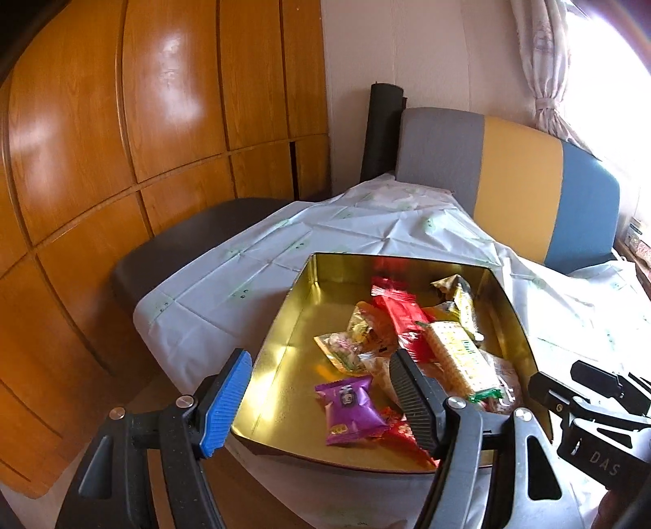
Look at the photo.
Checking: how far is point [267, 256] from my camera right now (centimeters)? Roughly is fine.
47 centimeters from the camera.
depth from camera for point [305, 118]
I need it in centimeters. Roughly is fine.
Around 110 centimeters.
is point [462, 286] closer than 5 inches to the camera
no
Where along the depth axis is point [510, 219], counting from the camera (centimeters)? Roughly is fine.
77 centimeters.
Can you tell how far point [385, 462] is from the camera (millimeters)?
About 170 millimeters from the camera.
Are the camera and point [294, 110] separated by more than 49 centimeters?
yes
